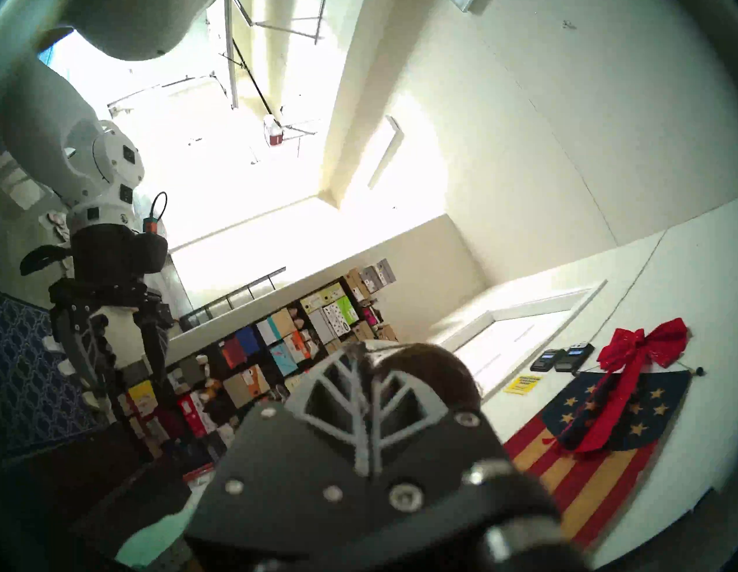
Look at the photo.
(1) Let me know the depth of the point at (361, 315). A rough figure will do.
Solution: ~2.1 m
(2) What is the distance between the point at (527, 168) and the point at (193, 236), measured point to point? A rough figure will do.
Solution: ~4.7 m
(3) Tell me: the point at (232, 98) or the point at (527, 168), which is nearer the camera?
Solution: The point at (527, 168)
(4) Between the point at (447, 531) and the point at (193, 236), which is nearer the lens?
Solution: The point at (447, 531)
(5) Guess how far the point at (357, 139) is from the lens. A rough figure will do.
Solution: ~3.7 m
